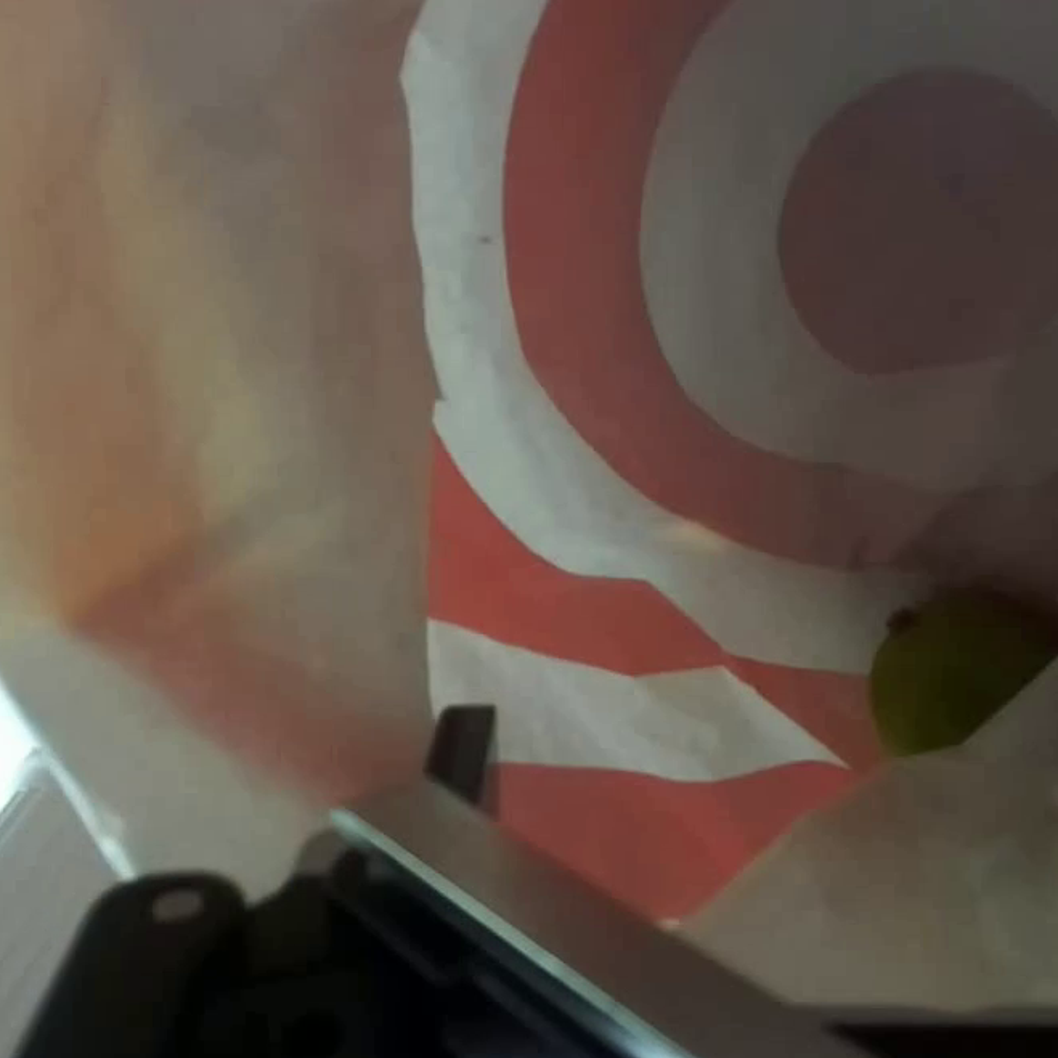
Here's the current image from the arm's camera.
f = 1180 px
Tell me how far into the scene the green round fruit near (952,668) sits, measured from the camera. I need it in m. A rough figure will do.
0.22 metres
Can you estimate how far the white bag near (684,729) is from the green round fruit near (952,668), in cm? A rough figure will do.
6 centimetres
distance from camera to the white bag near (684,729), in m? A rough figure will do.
0.26 metres
